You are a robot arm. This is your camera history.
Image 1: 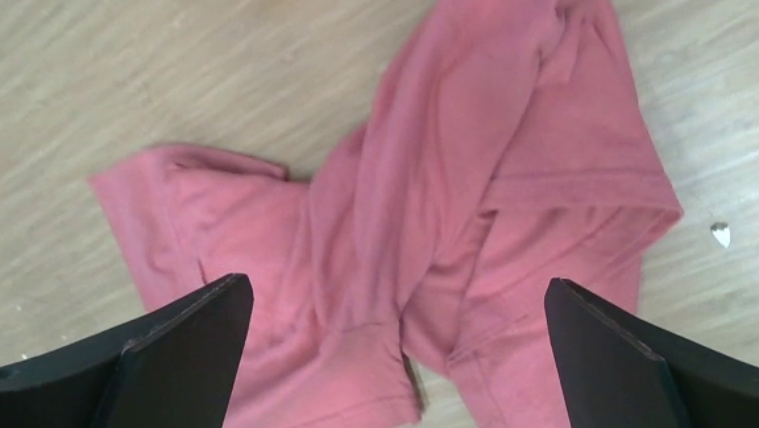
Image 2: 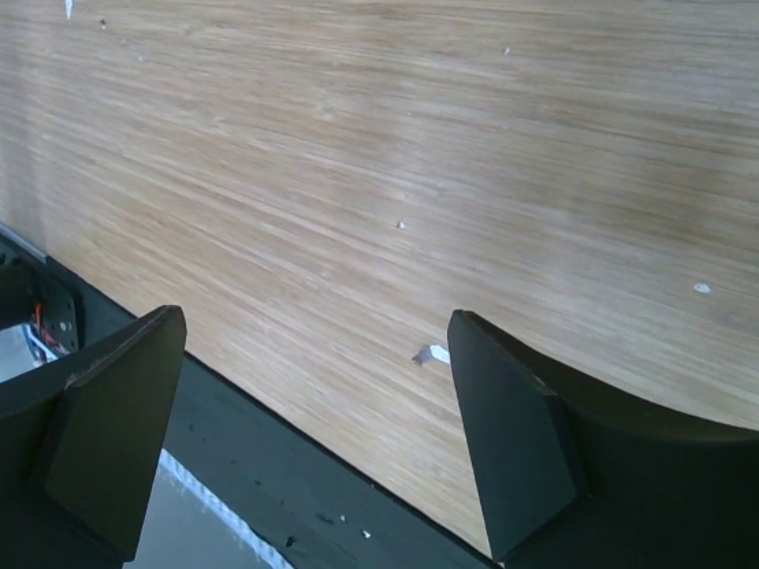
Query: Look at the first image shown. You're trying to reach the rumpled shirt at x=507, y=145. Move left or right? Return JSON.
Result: {"answer": "right"}
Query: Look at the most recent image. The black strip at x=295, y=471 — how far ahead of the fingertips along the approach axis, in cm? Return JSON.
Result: {"answer_cm": 2.7}
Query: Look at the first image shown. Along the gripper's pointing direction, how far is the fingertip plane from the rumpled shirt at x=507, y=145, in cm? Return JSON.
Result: {"answer_cm": 14.4}
